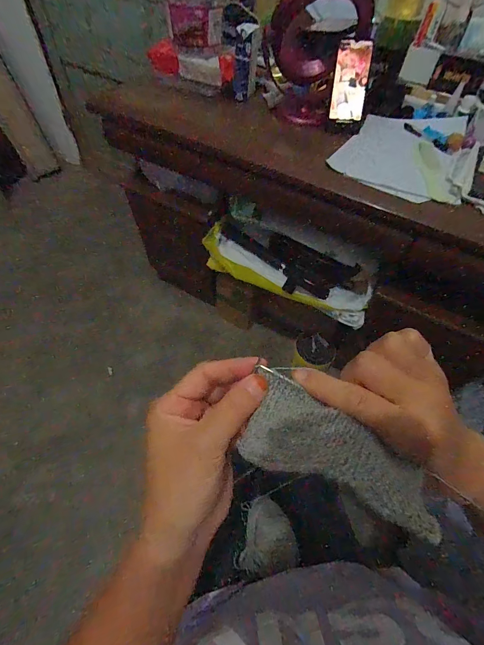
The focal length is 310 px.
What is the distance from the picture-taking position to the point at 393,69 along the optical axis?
0.731 metres

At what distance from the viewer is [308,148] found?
734mm

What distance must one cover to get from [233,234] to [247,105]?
30.5 cm

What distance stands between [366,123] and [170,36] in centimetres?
47.5

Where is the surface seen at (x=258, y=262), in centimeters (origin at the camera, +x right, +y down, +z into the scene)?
(4.7, -16.9, 87.5)

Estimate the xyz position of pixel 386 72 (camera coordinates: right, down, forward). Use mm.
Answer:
(343, -593, 739)

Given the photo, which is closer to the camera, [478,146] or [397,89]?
[478,146]

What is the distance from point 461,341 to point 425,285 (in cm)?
14.8

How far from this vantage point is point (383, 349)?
19.1 cm

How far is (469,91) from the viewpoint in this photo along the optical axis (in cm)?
66.5

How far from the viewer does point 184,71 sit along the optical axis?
730mm

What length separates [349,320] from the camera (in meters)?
0.807

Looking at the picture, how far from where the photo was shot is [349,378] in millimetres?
192

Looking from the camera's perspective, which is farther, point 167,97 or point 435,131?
point 167,97

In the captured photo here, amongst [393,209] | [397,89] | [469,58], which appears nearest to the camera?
[393,209]

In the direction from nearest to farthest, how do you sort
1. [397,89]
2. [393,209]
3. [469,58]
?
[393,209] < [469,58] < [397,89]

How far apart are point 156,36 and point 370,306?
0.787 metres

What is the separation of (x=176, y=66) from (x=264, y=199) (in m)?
0.357

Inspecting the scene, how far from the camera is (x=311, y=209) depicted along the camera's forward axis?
0.777 metres

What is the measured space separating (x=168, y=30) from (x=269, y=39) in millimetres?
224

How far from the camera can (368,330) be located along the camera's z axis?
79.8cm

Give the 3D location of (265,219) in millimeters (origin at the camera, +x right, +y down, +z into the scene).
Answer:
(63, -276, 839)

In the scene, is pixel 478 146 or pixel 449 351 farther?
pixel 449 351
